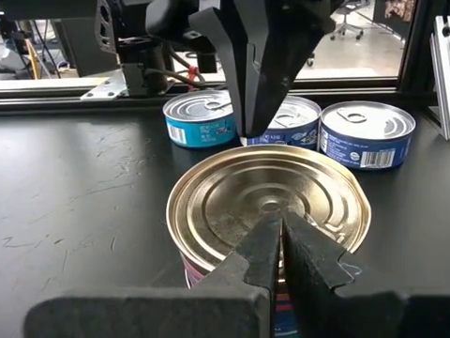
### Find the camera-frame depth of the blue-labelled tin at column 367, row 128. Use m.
0.276 m

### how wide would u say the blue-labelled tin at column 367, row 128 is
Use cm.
7.8 cm

